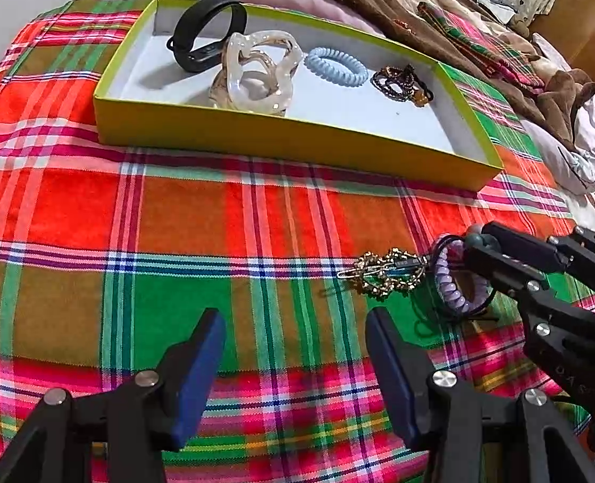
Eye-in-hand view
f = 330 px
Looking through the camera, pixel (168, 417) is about 6.8cm away.
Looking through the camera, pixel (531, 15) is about 158.5cm away.
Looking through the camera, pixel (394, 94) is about 25.8cm away.
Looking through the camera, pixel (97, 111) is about 13.2cm away.
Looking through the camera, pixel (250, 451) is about 11.0cm away.
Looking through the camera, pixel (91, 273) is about 12.2cm away.
